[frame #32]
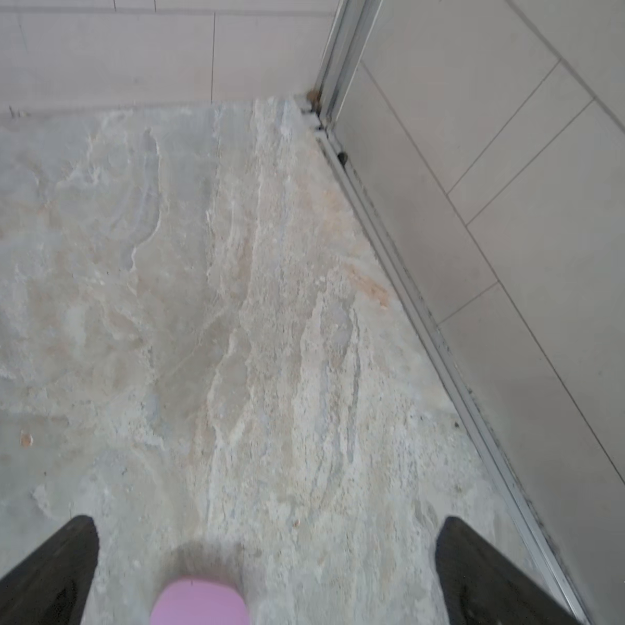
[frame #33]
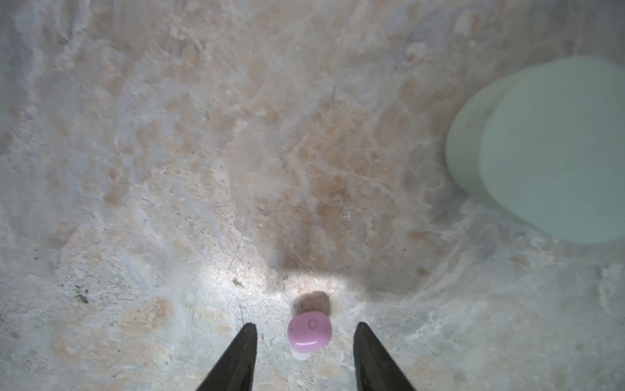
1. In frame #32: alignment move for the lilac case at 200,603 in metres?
0.042 m to the left, 0.166 m down
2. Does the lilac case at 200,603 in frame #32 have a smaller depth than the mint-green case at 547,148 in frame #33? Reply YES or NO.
NO
